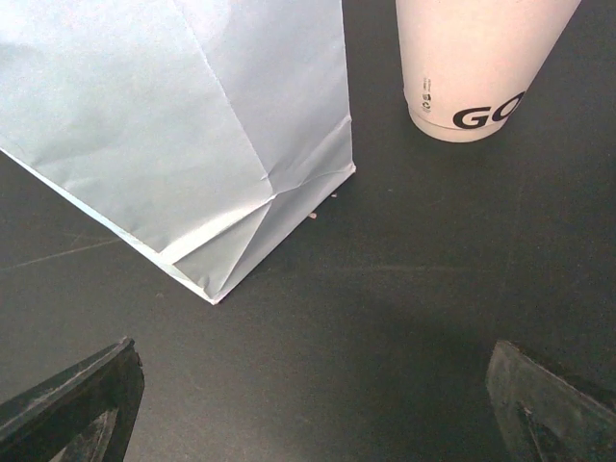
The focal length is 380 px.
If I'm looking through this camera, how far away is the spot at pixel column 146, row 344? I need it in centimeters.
20.6

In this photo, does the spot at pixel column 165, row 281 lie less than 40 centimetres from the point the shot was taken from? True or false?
True.

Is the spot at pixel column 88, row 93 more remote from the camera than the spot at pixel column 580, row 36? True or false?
False.

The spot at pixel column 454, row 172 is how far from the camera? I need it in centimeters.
21.3

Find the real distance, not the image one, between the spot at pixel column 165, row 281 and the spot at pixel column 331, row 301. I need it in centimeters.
9.9

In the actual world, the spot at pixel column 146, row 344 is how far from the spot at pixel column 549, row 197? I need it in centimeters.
22.9

